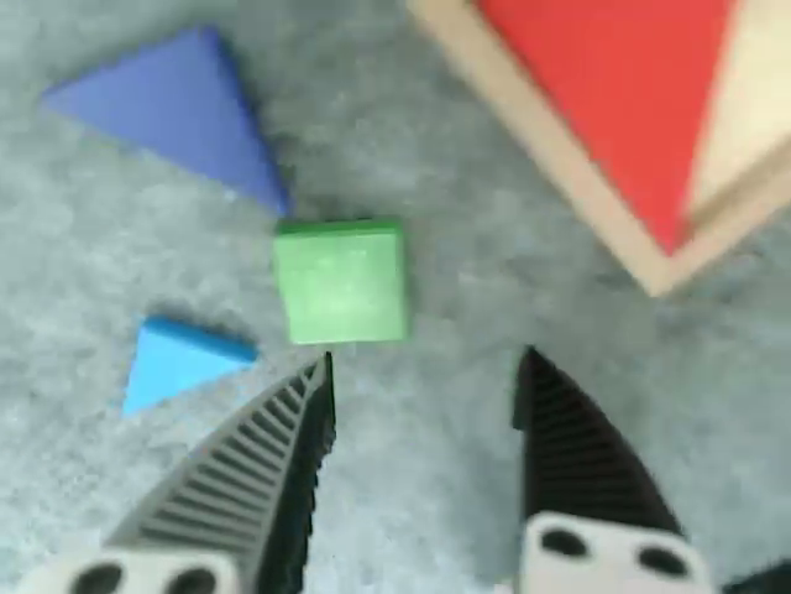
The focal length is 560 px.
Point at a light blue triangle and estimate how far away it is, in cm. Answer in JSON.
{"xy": [179, 361], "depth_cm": 16.6}
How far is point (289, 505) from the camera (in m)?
0.091
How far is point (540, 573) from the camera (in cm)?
6.8
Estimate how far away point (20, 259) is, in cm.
16.0
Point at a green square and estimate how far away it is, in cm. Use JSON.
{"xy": [340, 280], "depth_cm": 15.2}
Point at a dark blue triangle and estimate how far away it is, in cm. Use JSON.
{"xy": [179, 104], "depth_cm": 13.6}
